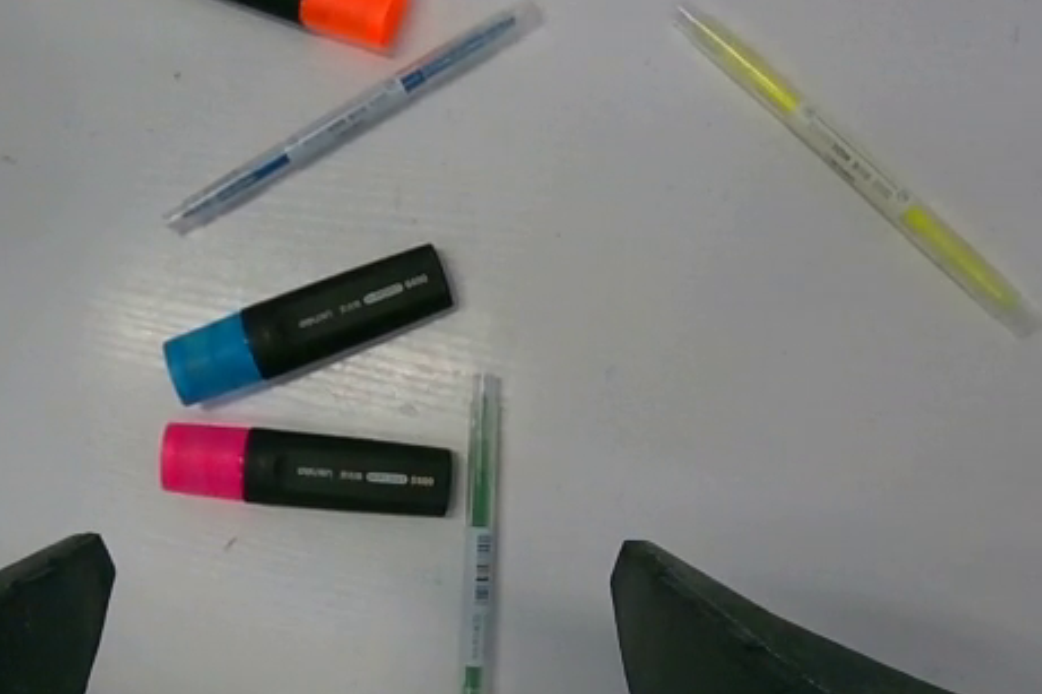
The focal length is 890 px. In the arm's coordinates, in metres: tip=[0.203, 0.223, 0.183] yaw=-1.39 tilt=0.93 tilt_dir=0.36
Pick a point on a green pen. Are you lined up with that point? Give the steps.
Green pen: at (478, 613)
Where the gripper would land if lowered vertically: (489, 519)
Offset right in the image ≈ -0.004 m
Offset up in the image ≈ -0.033 m
Image right, in the arm's axes = (cos(yaw), sin(yaw)) = (cos(-1.39), sin(-1.39)) = (0.180, -0.984)
Image up, in the arm's axes = (-sin(yaw), cos(yaw)) = (0.984, 0.180)
Move = offset right × image right + offset up × image up = -0.004 × (0.180, -0.984) + (-0.033) × (0.984, 0.180) = (-0.033, -0.002) m
Goal = tip + move = (0.203, 0.223) + (-0.033, -0.002) = (0.170, 0.221) m
Length of the move = √((-0.033)² + (-0.002)²) = 0.033 m
Lined up (within 0.02 m)? 0.033 ≥ 0.02, so no
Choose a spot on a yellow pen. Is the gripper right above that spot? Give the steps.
Yellow pen: at (925, 229)
Where the gripper would land if lowered vertically: (489, 519)
Offset right in the image ≈ 0.140 m
Offset up in the image ≈ 0.094 m
Image right, in the arm's axes = (cos(yaw), sin(yaw)) = (cos(-1.39), sin(-1.39)) = (0.180, -0.984)
Image up, in the arm's axes = (-sin(yaw), cos(yaw)) = (0.984, 0.180)
Move = offset right × image right + offset up × image up = 0.140 × (0.180, -0.984) + 0.094 × (0.984, 0.180) = (0.118, -0.121) m
Goal = tip + move = (0.203, 0.223) + (0.118, -0.121) = (0.321, 0.102) m
Length of the move = √(0.118² + (-0.121)²) = 0.169 m
Lined up (within 0.02 m)? 0.169 ≥ 0.02, so no
